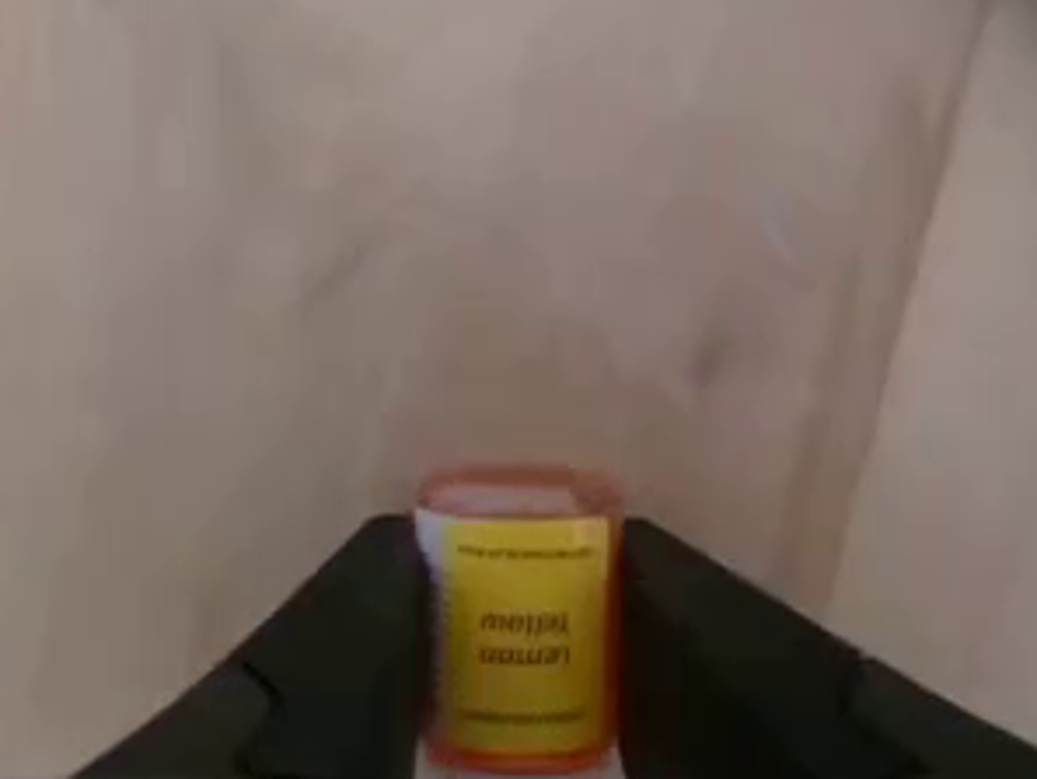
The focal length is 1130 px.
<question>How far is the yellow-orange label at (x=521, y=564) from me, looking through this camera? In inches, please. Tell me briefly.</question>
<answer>The yellow-orange label at (x=521, y=564) is at a depth of 4 inches.</answer>
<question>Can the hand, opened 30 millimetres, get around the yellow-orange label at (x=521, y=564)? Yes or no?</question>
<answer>Yes.</answer>
